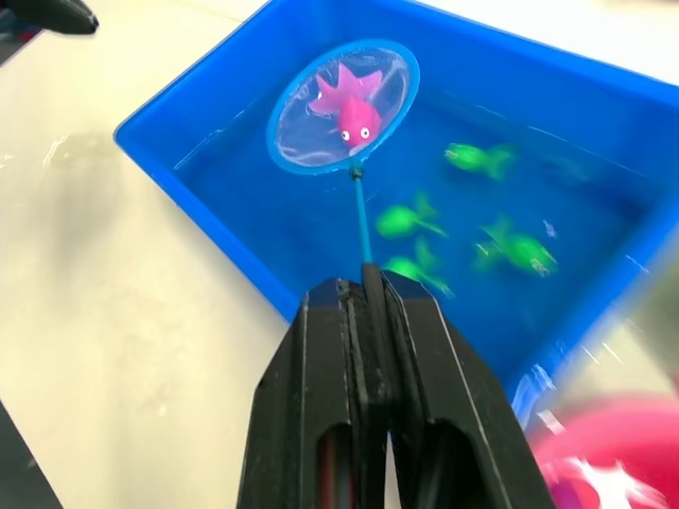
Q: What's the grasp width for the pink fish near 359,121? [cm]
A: about 1.8 cm
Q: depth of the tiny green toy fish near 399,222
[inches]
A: about 9.5 in
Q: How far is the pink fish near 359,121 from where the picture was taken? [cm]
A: about 18.6 cm
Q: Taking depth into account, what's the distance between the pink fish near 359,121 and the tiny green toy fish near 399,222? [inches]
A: about 2.9 in
